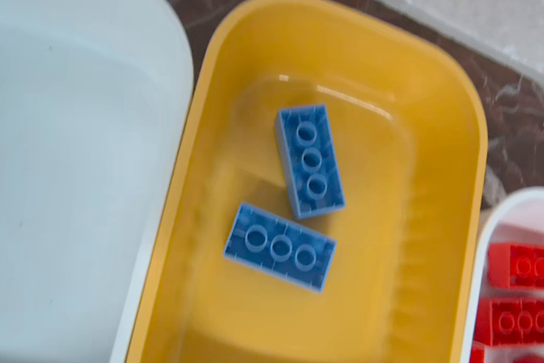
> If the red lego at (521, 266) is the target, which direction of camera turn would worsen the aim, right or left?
left
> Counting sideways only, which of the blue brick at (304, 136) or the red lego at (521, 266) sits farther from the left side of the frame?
the red lego
